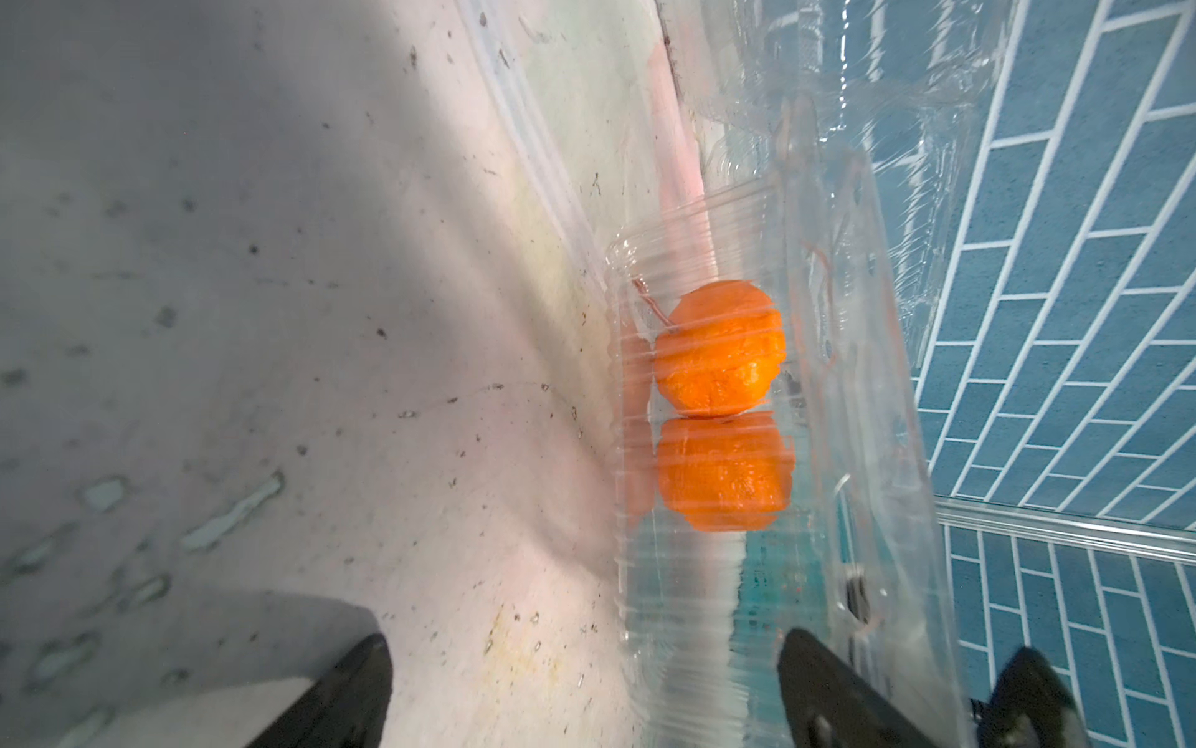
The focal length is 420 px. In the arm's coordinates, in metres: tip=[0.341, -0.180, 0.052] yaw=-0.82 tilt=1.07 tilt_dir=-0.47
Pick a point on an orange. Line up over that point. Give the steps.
Orange: at (720, 351)
Going straight down, the gripper lands at: (461, 581)
Offset right in the picture ~ 0.083 m
Offset up in the picture ~ 0.055 m
Picture right, in the arm's axes = (cos(yaw), sin(yaw)) = (cos(-0.82), sin(-0.82)) = (0.682, -0.731)
Picture up, in the arm's axes = (-sin(yaw), cos(yaw)) = (0.731, 0.682)
Move = offset right * picture right + offset up * picture up = 0.083 * (0.682, -0.731) + 0.055 * (0.731, 0.682) = (0.097, -0.023) m
New position = tip + move = (0.341, -0.180) + (0.097, -0.023) = (0.438, -0.203) m
Distance to move = sqrt(0.097**2 + (-0.023)**2) = 0.100 m
Lined up to begin with (within 0.02 m)? 0.100 >= 0.02, so no
